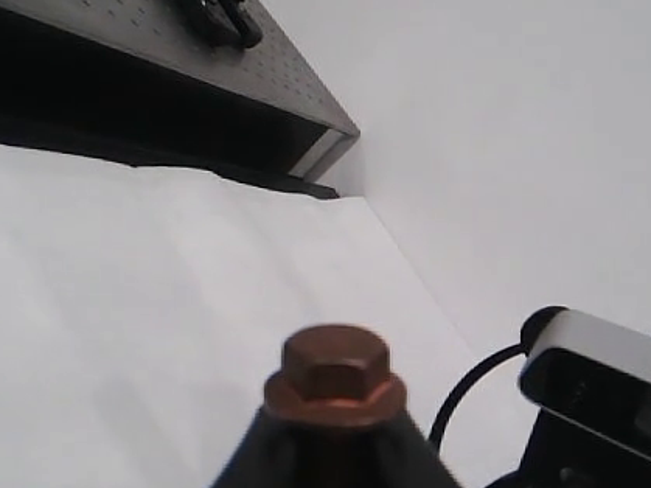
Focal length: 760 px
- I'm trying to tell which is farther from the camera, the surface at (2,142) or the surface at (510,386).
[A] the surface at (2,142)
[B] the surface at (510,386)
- B
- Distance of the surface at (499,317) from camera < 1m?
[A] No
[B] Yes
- B
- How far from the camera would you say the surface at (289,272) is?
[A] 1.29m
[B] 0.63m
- B
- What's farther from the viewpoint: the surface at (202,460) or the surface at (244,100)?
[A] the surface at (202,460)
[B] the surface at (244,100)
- B
